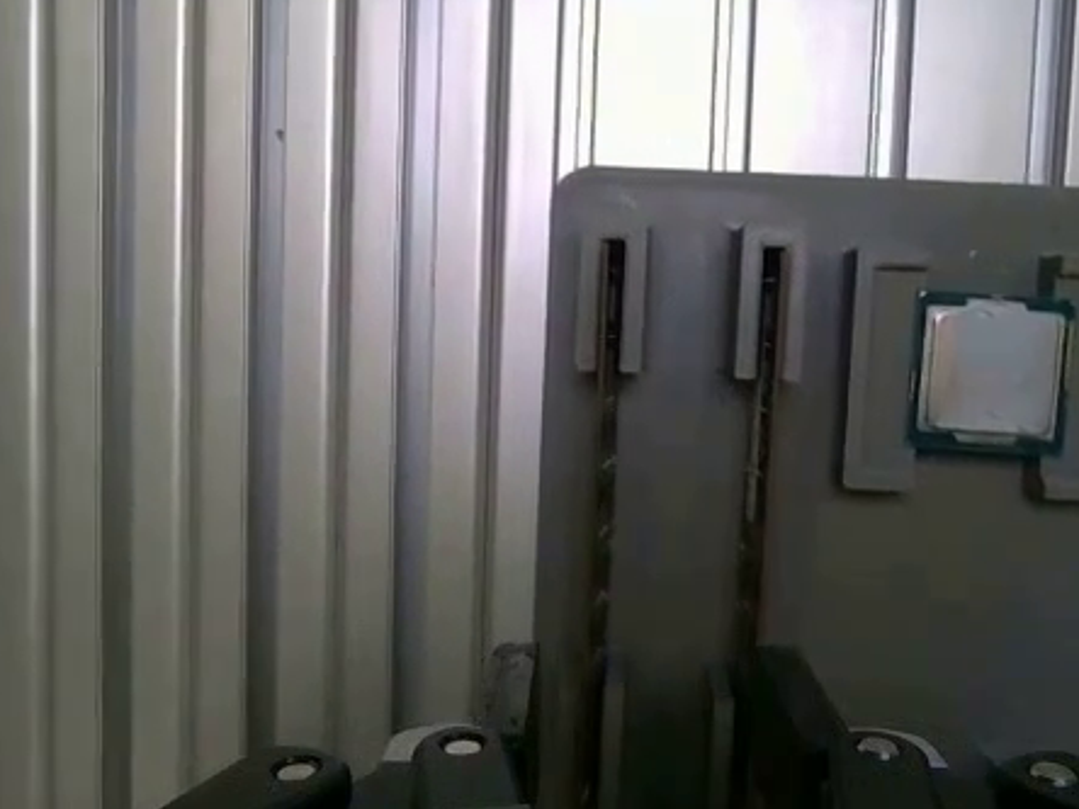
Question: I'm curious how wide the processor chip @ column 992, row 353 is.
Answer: 3.4 cm

